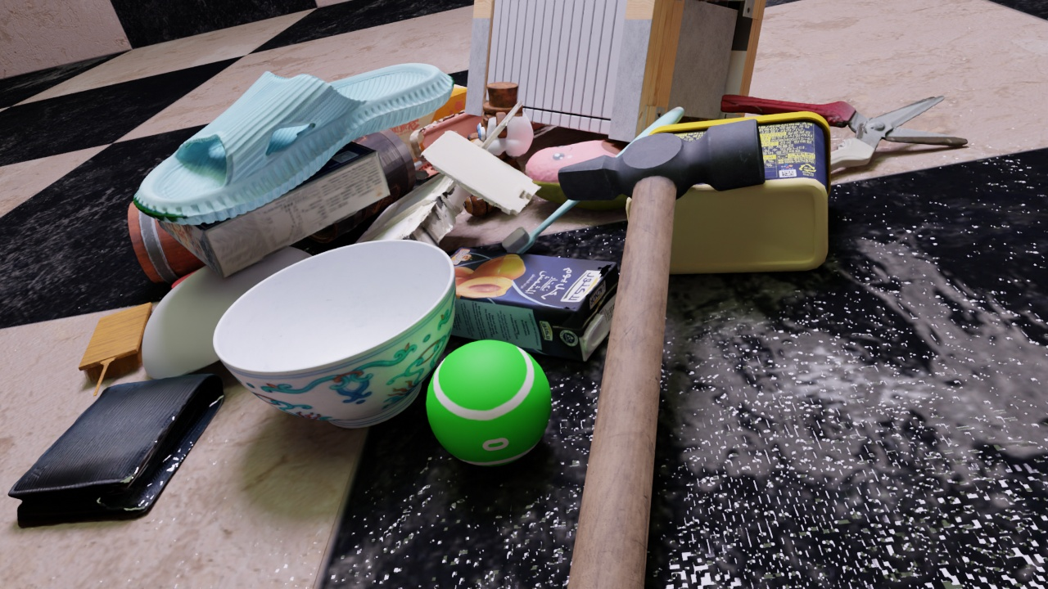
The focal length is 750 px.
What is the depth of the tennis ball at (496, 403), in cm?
39.2
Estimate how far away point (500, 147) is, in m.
0.811
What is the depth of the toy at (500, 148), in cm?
68.6
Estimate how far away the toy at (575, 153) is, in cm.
65.0
